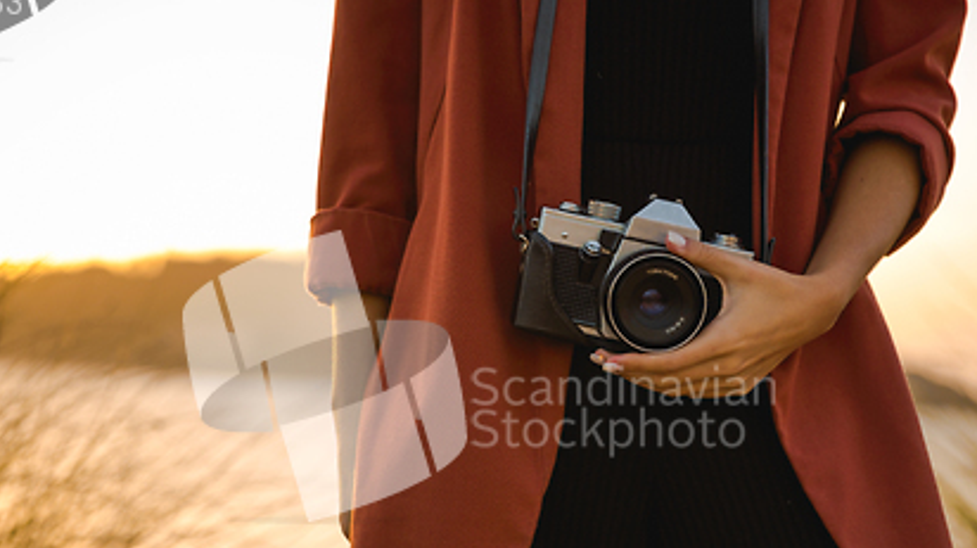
From where the picture was taken, pixel (620,17) is about 22.7 inches away.
The distance separating the camera lens barrel at (655,302) and the vintage camera at (617,278) is roughly 1.1 inches.
In camera coordinates, pixel (722,413) has a depth of 21.6 inches.
Along the camera's viewing axis, pixel (703,17) is 22.6 inches out.
The camera lens barrel at (655,302) is at a depth of 21.6 inches.
In camera coordinates, the vintage camera at (617,278) has a depth of 21.5 inches.
Taking depth into account, pixel (703,17) and pixel (722,413) are 9.8 inches apart.
